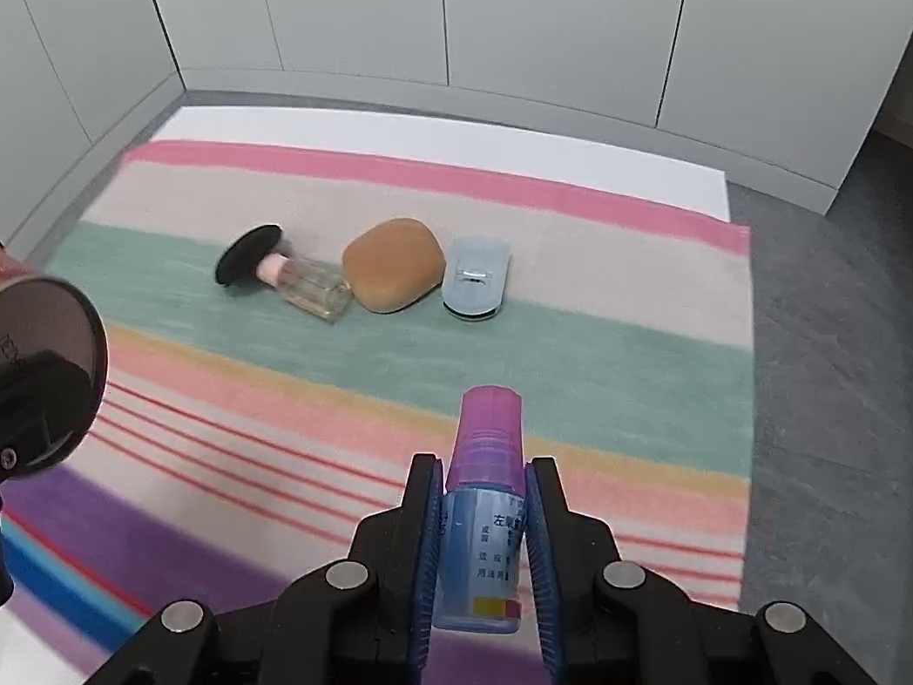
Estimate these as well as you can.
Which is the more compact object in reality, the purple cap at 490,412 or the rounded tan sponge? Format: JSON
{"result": "purple cap"}
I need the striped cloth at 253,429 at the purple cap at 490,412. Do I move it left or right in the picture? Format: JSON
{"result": "right"}
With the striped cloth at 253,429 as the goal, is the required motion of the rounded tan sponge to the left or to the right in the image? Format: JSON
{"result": "left"}
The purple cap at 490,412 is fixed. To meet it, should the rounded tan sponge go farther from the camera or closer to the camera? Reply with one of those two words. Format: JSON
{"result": "closer"}
